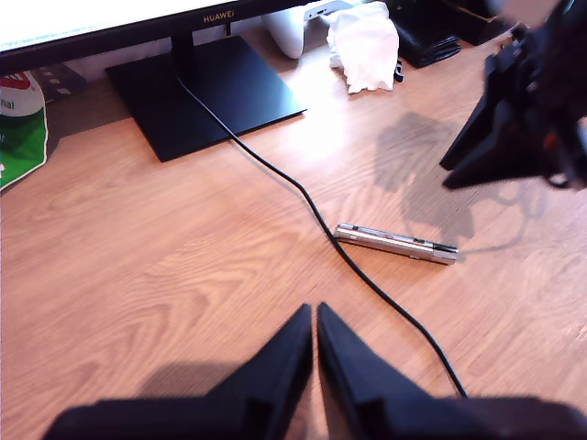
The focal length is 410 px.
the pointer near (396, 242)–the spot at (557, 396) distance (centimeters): 16.8
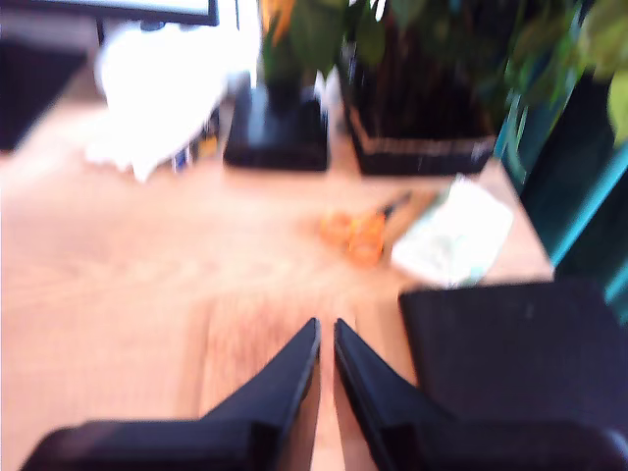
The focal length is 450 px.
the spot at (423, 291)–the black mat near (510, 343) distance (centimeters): 6.2
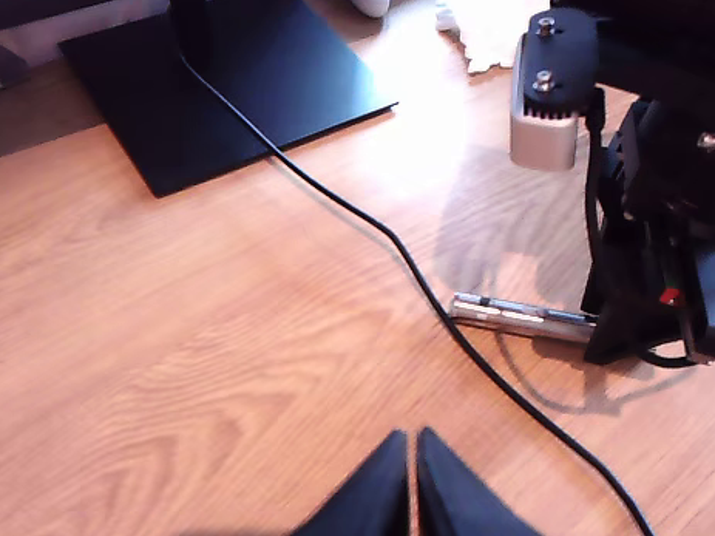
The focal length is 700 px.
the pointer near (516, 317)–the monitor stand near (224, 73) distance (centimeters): 28.4
